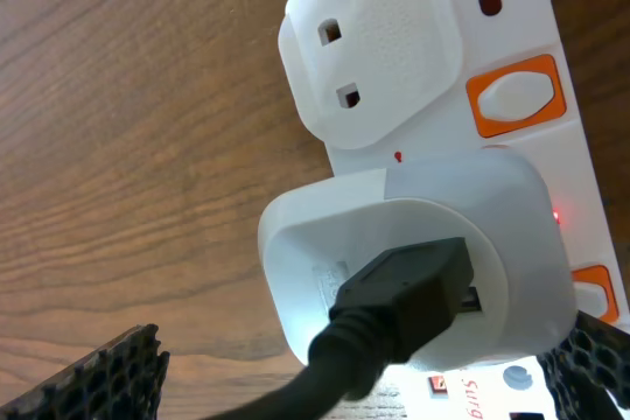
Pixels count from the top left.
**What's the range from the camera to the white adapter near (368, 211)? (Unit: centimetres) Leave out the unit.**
7.5

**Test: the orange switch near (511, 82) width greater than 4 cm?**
no

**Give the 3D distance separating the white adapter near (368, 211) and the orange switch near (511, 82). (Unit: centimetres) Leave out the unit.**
4.9

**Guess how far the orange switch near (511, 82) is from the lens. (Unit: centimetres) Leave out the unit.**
8.9

